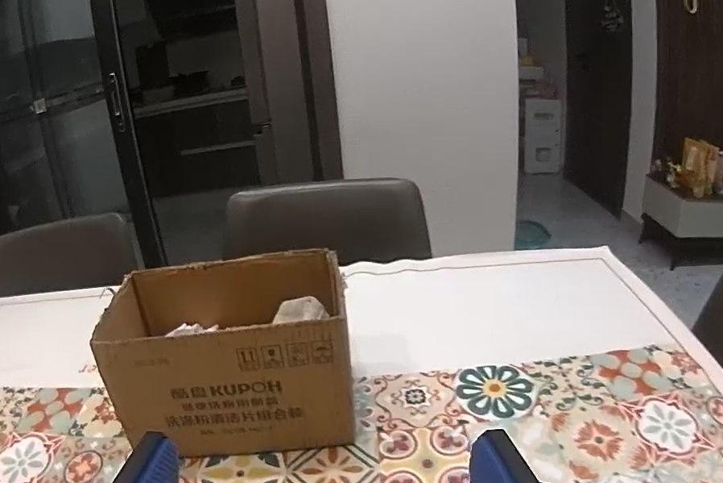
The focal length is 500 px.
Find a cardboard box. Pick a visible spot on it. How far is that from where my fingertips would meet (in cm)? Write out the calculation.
Where the fingertips would meet: at (327, 441), depth ≈ 12.9 cm
Cardboard box: at (255, 384), depth ≈ 43.4 cm
Ahead = object depth − fingertip depth = 43.4 − 12.9 = 30.5 cm
Right of the fingertips ≈ -6.1 cm
Down from the fingertips ≈ 3.4 cm
Total distance = √(ahead² + right² + down²) = √(30.5² + (-6.1)² + 3.4²) = 31.3 cm
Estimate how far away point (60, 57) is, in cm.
146.7
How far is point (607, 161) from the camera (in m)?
2.739
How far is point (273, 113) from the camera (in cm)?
170.7
